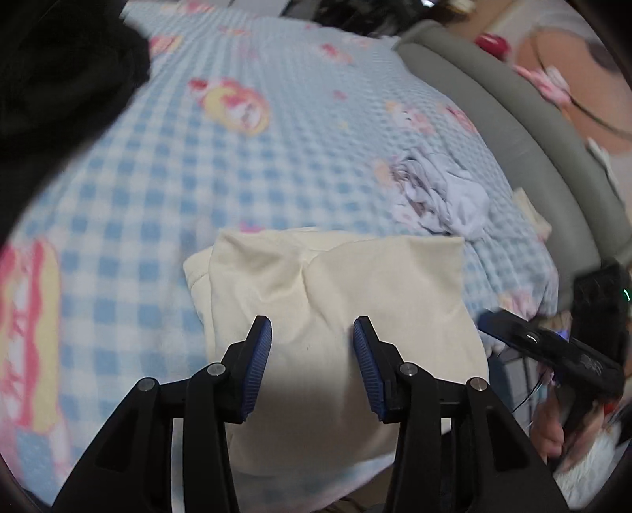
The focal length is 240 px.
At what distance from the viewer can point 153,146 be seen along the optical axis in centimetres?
15.9

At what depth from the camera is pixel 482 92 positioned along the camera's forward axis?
0.684 meters

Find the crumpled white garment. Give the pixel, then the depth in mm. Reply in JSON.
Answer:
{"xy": [442, 197], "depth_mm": 319}

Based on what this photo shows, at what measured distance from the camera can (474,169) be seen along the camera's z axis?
20.99 inches

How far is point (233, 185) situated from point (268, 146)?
7.9cm

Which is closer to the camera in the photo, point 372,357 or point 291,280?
point 372,357

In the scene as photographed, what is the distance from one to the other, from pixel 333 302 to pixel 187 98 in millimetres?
267

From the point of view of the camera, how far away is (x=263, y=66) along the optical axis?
34.4 cm

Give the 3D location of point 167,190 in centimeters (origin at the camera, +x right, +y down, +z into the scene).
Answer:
(-10.7, -5.3, 15.5)

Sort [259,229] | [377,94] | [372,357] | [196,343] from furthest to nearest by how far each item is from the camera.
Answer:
1. [377,94]
2. [259,229]
3. [196,343]
4. [372,357]

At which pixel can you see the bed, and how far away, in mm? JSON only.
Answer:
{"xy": [166, 185], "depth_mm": 156}

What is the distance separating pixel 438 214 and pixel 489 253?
182 mm

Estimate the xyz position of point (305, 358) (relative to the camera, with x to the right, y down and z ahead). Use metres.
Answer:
(-0.002, 0.050, 0.118)

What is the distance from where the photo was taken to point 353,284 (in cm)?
13.8

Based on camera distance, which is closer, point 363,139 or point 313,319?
point 313,319

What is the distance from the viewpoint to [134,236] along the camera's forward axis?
12.9 cm

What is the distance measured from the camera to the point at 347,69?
536 millimetres

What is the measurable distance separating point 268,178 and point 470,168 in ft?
1.926

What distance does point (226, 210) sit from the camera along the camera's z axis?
0.182m

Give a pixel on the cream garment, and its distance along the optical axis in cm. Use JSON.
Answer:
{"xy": [336, 300], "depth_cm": 13.2}
